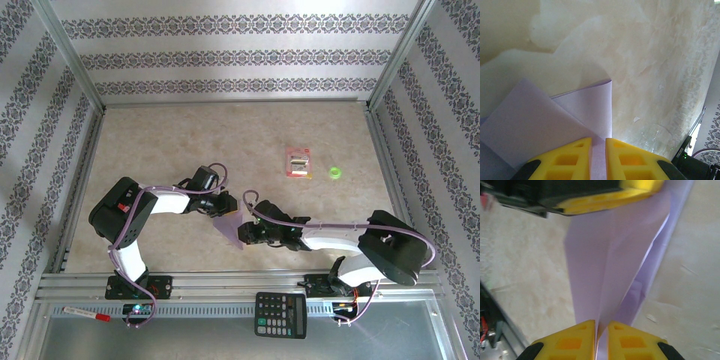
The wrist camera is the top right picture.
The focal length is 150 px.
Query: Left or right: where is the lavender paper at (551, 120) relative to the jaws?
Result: Left for the lavender paper at (551, 120).
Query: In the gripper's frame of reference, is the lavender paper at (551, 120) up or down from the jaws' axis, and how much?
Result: Go 30 mm up.
